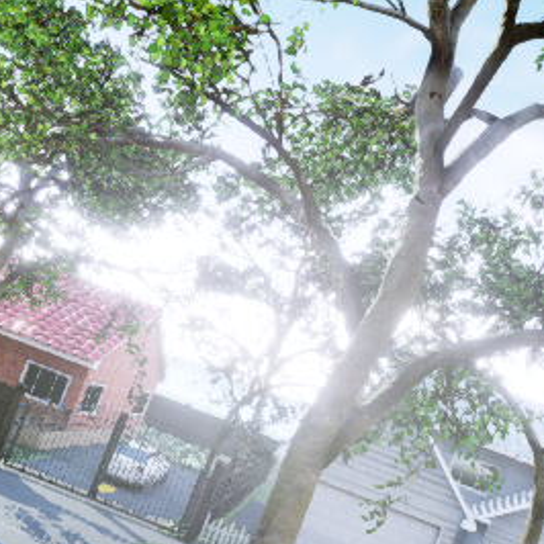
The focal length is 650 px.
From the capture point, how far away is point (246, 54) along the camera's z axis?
7455mm

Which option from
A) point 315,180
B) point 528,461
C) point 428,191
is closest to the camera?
point 428,191

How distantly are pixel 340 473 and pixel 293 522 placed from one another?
14959mm

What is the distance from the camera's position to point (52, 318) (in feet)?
92.4

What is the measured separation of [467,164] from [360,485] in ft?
50.3

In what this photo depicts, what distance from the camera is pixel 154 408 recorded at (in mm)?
43393

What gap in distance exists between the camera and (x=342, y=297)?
781cm

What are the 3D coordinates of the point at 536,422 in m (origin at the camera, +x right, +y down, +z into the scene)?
(13.16, 7.48, 30.91)

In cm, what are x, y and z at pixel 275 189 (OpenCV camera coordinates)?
(8, -114, 966)

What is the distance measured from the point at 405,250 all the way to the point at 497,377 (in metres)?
3.47

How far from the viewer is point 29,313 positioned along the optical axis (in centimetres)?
2812

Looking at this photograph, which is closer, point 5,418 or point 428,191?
point 428,191

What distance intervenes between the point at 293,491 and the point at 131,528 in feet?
45.0

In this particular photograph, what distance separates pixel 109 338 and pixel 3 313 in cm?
428

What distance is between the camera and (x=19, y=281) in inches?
890

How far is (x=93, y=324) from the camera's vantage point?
94.2ft

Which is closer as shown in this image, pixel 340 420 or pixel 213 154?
pixel 340 420

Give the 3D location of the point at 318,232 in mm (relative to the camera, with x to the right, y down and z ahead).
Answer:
(633, -480, 8697)

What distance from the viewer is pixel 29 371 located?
26.8 metres

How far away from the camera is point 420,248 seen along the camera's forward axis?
7.43 m

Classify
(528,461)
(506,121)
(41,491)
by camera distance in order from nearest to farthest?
(506,121) < (41,491) < (528,461)

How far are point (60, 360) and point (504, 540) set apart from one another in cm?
1925

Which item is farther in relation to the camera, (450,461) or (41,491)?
(450,461)
